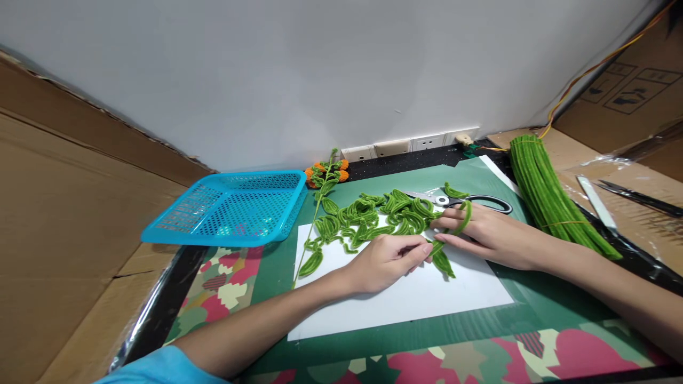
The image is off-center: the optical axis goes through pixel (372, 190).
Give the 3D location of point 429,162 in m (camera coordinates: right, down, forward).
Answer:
(0.138, -0.090, 0.417)

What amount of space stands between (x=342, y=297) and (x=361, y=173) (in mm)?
320

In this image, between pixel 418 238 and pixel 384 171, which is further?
pixel 384 171

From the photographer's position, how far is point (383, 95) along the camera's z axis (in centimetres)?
33.7

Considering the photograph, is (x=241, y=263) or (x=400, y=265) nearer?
(x=400, y=265)

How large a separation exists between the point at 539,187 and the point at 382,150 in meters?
0.326

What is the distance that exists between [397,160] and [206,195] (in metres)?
0.480

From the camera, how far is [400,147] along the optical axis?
437 millimetres

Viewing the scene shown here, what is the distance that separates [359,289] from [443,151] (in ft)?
1.385

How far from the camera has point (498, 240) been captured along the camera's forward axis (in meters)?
0.208

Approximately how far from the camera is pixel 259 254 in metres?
0.312

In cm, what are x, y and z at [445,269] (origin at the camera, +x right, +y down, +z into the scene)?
(10.4, 15.0, 24.7)

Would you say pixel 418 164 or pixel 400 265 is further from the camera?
pixel 418 164

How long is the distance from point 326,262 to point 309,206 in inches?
6.35

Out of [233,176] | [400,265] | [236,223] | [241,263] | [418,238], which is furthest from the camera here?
[233,176]

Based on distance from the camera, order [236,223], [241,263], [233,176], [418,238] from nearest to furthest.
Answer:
[418,238] → [241,263] → [236,223] → [233,176]

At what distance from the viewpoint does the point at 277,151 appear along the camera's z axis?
404 millimetres

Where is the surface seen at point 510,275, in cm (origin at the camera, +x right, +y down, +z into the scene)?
(19.0, 15.6, 23.7)

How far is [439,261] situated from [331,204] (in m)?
0.239

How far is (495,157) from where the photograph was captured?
0.398 metres

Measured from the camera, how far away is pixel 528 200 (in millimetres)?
294

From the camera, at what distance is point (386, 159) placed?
0.454 m

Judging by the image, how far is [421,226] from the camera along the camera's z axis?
0.952 feet
